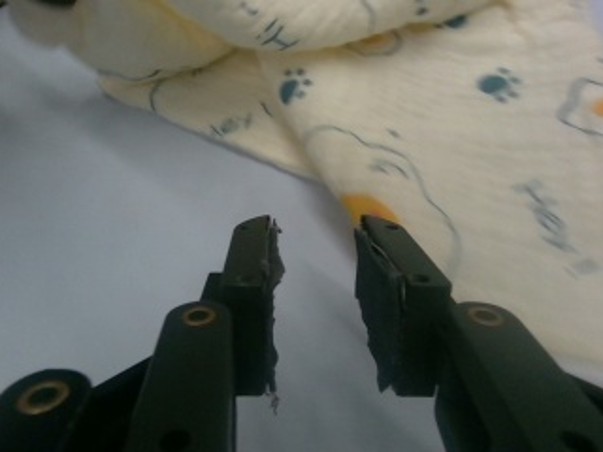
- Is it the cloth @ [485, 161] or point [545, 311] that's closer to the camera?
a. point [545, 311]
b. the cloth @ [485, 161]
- a.
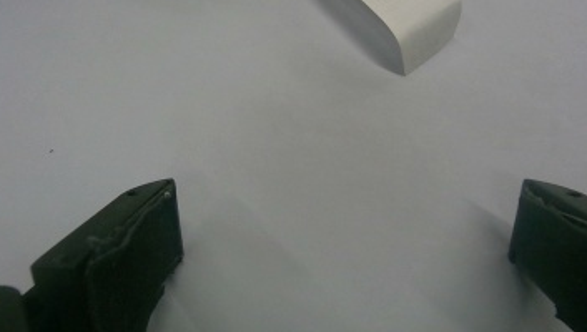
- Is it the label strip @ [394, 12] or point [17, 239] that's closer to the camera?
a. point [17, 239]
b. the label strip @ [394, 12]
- a.
